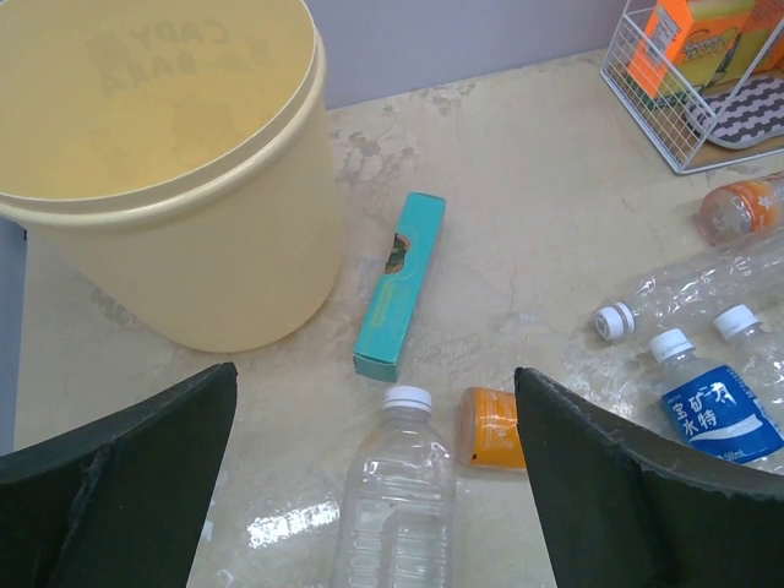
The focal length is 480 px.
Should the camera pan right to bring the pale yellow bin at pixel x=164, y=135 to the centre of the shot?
no
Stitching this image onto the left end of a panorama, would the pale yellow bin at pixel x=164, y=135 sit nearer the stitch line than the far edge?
no
